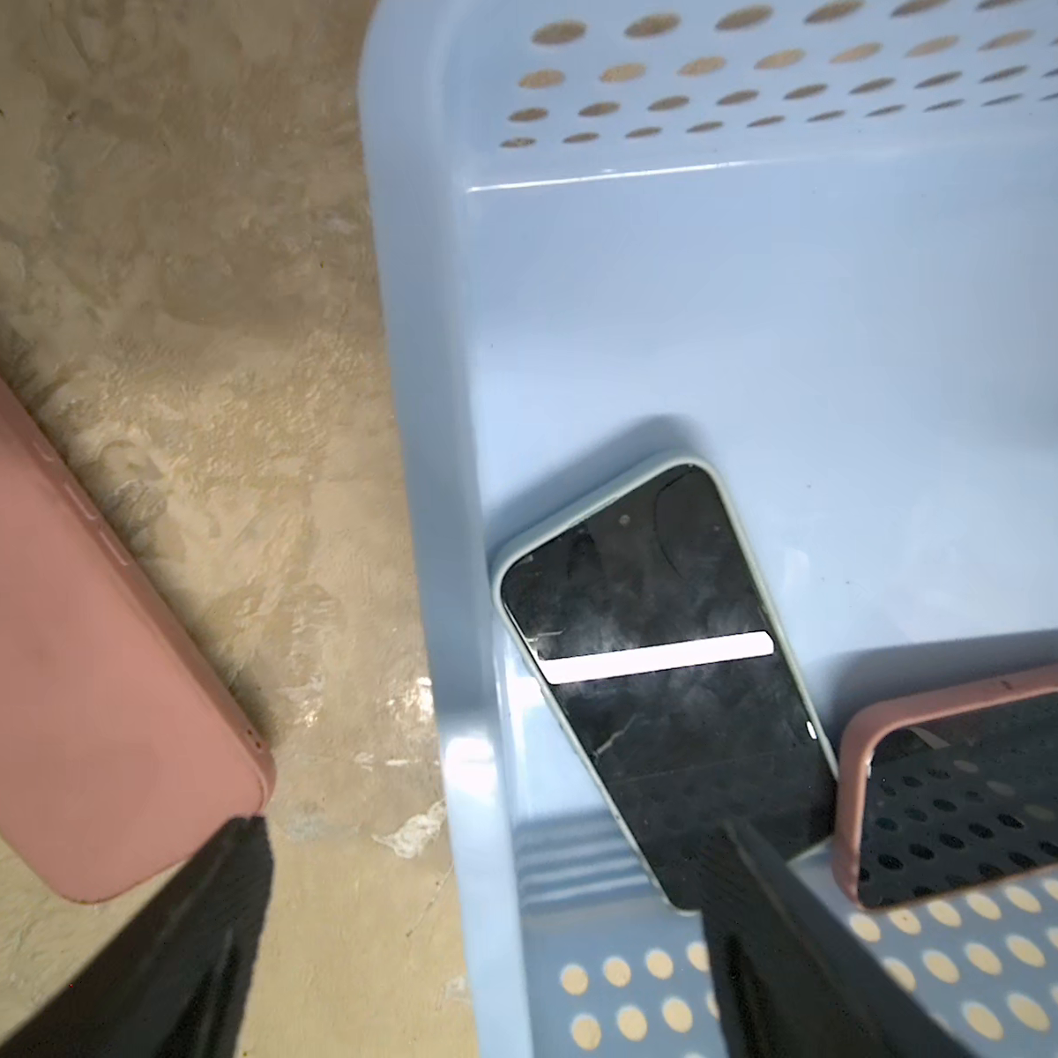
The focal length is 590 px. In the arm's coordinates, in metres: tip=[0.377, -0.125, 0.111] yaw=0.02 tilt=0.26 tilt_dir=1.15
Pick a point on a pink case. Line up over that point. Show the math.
Pink case: pixel (908, 711)
Going straight down, the gripper lands at: (487, 815)
Offset right in the image ≈ 0.144 m
Offset up in the image ≈ -0.032 m (as if seen from straight overhead; perspective puts the point's pixel above the landing spot)
Image right, in the arm's axes = (cos(yaw), sin(yaw)) = (cos(0.02), sin(0.02)) = (1.000, 0.020)
Image up, in the arm's axes = (-sin(yaw), cos(yaw)) = (-0.020, 1.000)
Move = offset right · image right + offset up · image up = 0.144 · (1.000, 0.020) + (-0.032) · (-0.020, 1.000) = (0.145, -0.029) m
Target = tip + move = (0.377, -0.125) + (0.145, -0.029) = (0.522, -0.154) m
Length of the move = √(0.145² + (-0.029)²) = 0.148 m
Lined up to begin with (within 0.02 m)? 0.148 ≥ 0.02, so no
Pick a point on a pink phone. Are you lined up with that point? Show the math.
Pink phone: pixel (1002, 777)
Going straight down, the gripper lands at: (487, 815)
Offset right in the image ≈ 0.178 m
Offset up in the image ≈ -0.054 m (as if seen from straight overhead; perspective puts the point's pixel above the landing spot)
Image right, in the arm's axes = (cos(yaw), sin(yaw)) = (cos(0.02), sin(0.02)) = (1.000, 0.020)
Image up, in the arm's axes = (-sin(yaw), cos(yaw)) = (-0.020, 1.000)
Move = offset right · image right + offset up · image up = 0.178 · (1.000, 0.020) + (-0.054) · (-0.020, 1.000) = (0.179, -0.050) m
Target = tip + move = (0.377, -0.125) + (0.179, -0.050) = (0.556, -0.175) m
Length of the move = √(0.179² + (-0.050)²) = 0.186 m
Lined up (within 0.02 m)? 0.186 ≥ 0.02, so no
